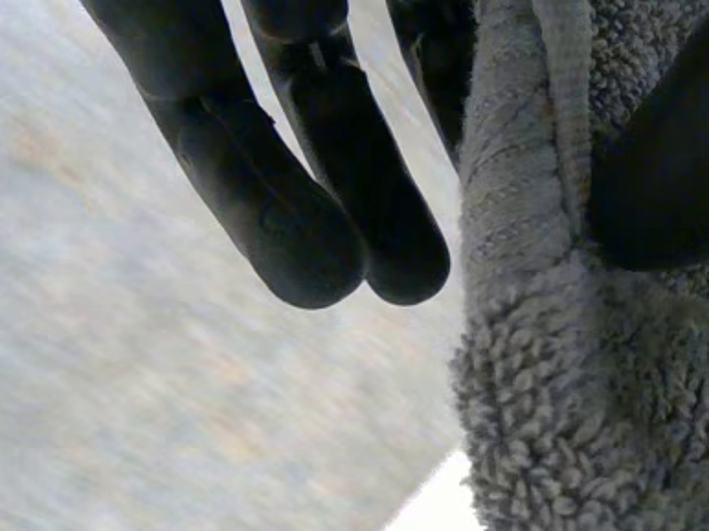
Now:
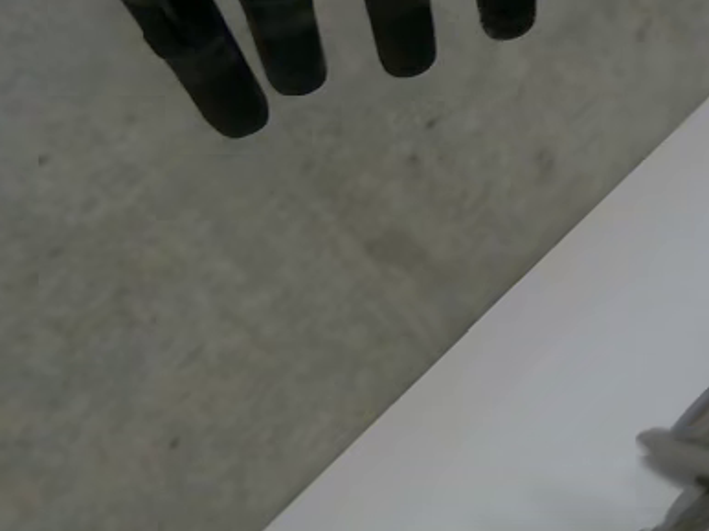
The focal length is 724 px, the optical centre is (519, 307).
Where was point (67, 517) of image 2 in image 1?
[283, 453]
